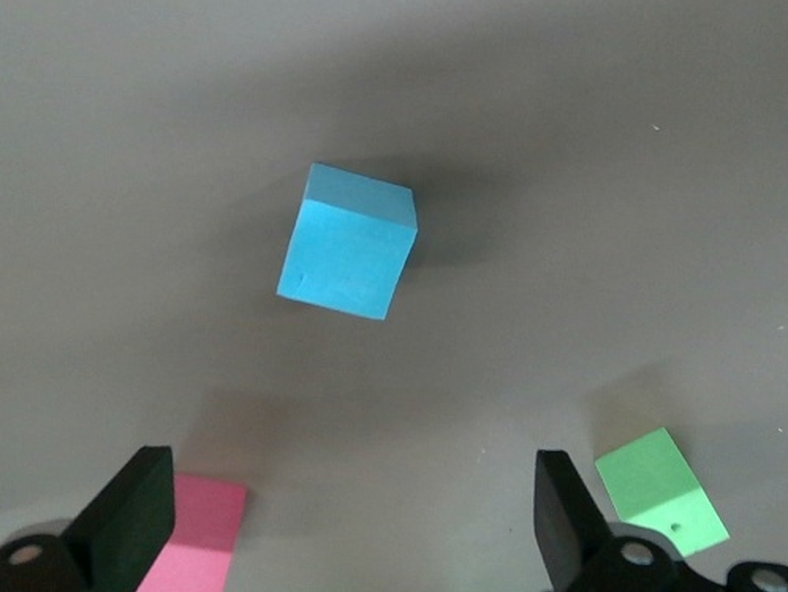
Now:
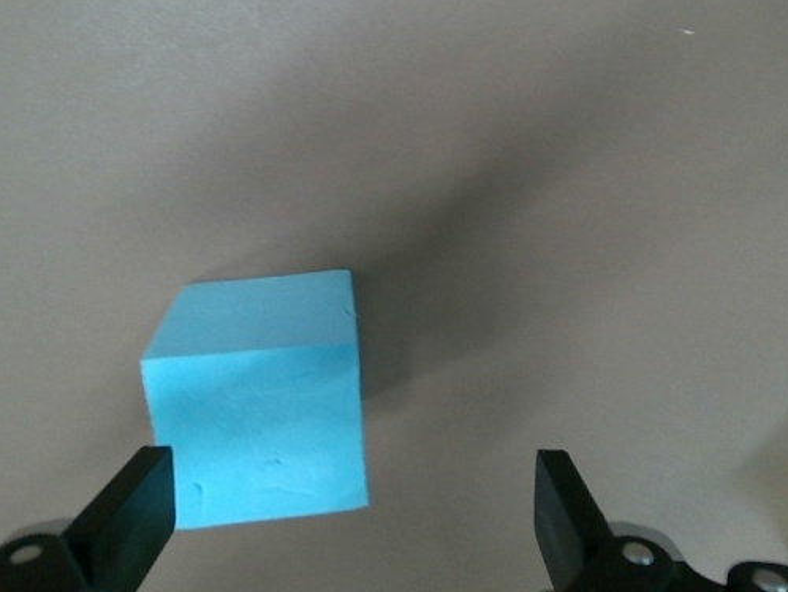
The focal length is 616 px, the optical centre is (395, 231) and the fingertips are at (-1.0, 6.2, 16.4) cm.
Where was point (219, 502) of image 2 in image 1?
[307, 288]
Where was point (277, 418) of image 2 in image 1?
[359, 255]
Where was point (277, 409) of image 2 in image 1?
[361, 251]
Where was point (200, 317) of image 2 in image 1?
[331, 185]
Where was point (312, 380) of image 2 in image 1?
[385, 242]
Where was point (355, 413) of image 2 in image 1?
[399, 268]
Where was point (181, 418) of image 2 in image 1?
[308, 236]
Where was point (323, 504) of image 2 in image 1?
[361, 309]
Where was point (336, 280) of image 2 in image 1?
[405, 193]
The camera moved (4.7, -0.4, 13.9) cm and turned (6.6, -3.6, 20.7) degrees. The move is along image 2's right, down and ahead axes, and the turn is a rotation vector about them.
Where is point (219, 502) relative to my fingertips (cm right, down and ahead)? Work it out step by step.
In image 1: (307, 288)
Lens distortion: small
Corrected for the turn = (307, 288) rotated by (-6.6, 3.6, -20.7) degrees = (383, 380)
Shift in x = 383 − 219 = 164 px
Pixels from centre = 383 − 395 = -12 px
Depth = (focal length × move right − pixels from centre × move ahead) ÷ shift = (616 × 4.7 − (-12) × 13.9) ÷ 164 = (2895.2 − (-166.8)) ÷ 164 = 3062 ÷ 164 = 18.7 cm
Right of the camera = (x − centre x) × depth ÷ focal length = (219 − 395) × 18.7 ÷ 616 = -5.3 cm
Down from the camera = (y − centre y) × depth ÷ focal length = (502 − 231) × 18.7 ÷ 616 = 8.2 cm
From the fingertips = (right, down, depth) − fingertips = (-5.3, 8.2, 18.7) − (-1.0, 6.2, 16.4) = (-4.3, 2.0, 2.3) cm
Is that point where the fingertips would close? no
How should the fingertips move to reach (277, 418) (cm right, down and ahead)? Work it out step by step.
In image 1: (359, 255)
Lens distortion: small
Corrected for the turn = (359, 255) rotated by (-6.6, 3.6, -20.7) degrees = (420, 330)
Shift in x = 420 − 277 = 143 px
Pixels from centre = 420 − 395 = 25 px
Depth = (focal length × move right − pixels from centre × move ahead) ÷ shift = (616 × 4.7 − 25 × 13.9) ÷ 143 = (2895.2 − 347.5) ÷ 143 = 2547.7 ÷ 143 = 17.8 cm
Right of the camera = (x − centre x) × depth ÷ focal length = (277 − 395) × 17.8 ÷ 616 = -3.4 cm
Down from the camera = (y − centre y) × depth ÷ focal length = (418 − 231) × 17.8 ÷ 616 = 5.4 cm
From the fingertips = (right, down, depth) − fingertips = (-3.4, 5.4, 17.8) − (-1.0, 6.2, 16.4) = (-2.4, -0.8, 1.4) cm
Is that point where the fingertips would close? maybe
